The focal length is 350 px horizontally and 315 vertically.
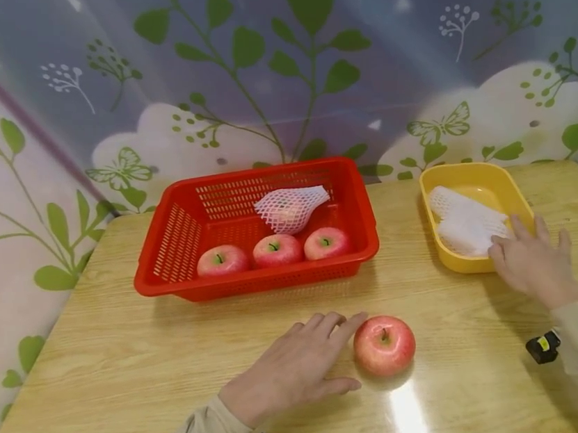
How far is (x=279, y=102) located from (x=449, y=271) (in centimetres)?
41.5

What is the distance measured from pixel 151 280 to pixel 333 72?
436mm

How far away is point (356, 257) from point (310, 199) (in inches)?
7.05

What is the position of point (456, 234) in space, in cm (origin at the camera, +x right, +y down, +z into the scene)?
(25.6, 3.0, 50.4)

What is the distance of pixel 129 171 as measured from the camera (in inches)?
29.07

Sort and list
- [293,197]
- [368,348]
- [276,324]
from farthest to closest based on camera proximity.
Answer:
[293,197], [276,324], [368,348]

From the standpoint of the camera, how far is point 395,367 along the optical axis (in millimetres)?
402

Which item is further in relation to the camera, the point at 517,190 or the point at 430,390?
the point at 517,190

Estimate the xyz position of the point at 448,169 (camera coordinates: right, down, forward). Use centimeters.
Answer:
(29.5, -9.7, 61.5)

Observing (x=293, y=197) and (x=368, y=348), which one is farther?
(x=293, y=197)

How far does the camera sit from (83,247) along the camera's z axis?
0.73 metres

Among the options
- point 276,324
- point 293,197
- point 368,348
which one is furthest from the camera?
point 293,197

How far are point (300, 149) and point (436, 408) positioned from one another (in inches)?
19.96

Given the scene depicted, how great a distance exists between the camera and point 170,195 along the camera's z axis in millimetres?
662

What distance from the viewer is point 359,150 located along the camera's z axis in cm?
65.9

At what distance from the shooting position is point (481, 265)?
46.8 cm

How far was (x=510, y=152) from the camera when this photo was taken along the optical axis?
25.63 inches

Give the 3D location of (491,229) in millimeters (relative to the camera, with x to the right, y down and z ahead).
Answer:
(332, 24, 530)

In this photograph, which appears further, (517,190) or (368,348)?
(517,190)

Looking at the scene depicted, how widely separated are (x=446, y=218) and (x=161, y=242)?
0.46 m

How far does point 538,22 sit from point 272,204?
0.51 meters

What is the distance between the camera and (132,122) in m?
0.67

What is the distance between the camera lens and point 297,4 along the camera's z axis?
47.9 cm
